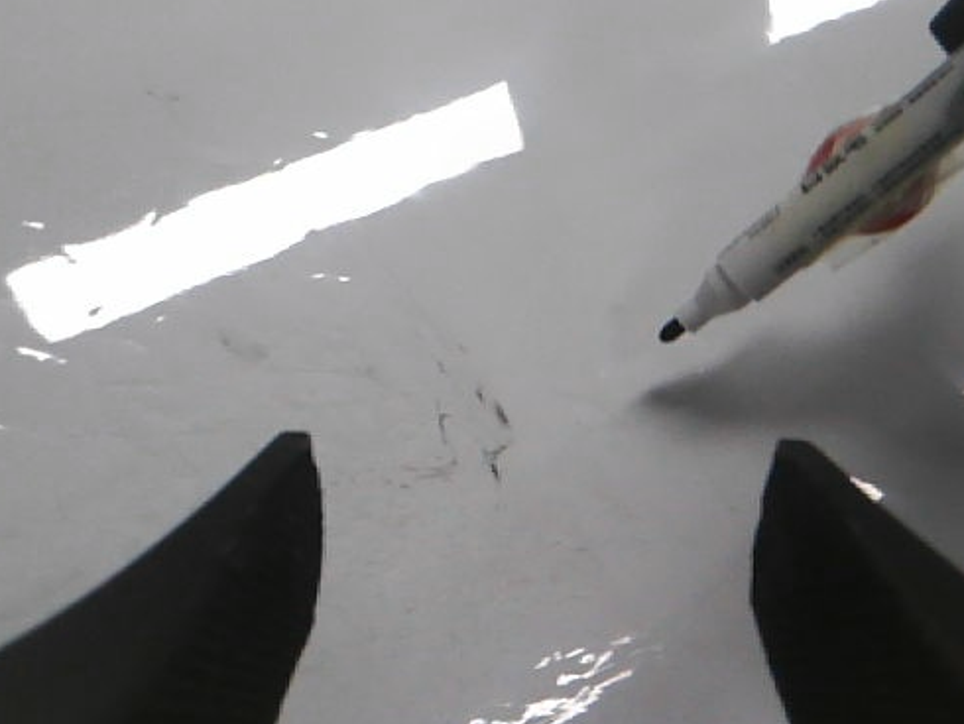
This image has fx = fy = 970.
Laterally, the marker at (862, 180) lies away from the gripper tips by 0.074 meters right.
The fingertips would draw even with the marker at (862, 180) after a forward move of 0.109 meters.
